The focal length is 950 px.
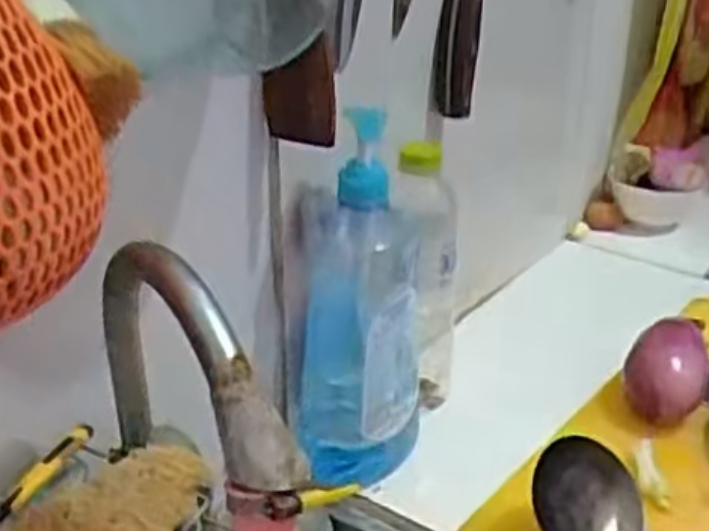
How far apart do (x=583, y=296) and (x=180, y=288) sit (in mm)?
735

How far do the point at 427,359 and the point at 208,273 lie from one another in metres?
0.236

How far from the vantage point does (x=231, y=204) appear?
0.661 metres

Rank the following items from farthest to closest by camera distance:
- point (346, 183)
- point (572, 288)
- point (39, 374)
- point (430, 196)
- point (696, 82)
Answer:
1. point (696, 82)
2. point (572, 288)
3. point (430, 196)
4. point (346, 183)
5. point (39, 374)

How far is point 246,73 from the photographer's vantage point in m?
0.597

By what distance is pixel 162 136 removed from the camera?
24.53 inches

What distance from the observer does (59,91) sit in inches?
15.65

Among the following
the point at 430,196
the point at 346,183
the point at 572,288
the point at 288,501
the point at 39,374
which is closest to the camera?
the point at 288,501

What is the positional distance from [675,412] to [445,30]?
1.251 ft

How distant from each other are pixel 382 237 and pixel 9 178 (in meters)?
0.348

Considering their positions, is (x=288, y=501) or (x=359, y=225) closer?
(x=288, y=501)

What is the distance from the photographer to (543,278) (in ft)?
3.438

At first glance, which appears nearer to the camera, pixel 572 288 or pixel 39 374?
pixel 39 374

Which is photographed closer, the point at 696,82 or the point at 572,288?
the point at 572,288

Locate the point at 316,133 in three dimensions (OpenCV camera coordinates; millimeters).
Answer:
(-25, -85, 622)

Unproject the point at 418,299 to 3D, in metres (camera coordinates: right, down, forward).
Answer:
(0.050, 0.026, 0.739)

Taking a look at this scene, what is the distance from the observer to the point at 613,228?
1151 mm

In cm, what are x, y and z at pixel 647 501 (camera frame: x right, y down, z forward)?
(21.0, 16.9, 67.6)

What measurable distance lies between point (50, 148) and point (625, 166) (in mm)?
844

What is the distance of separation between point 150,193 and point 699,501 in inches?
17.53

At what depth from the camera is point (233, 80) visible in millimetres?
593

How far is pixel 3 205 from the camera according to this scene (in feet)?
1.199

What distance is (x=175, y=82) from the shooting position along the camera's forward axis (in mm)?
595
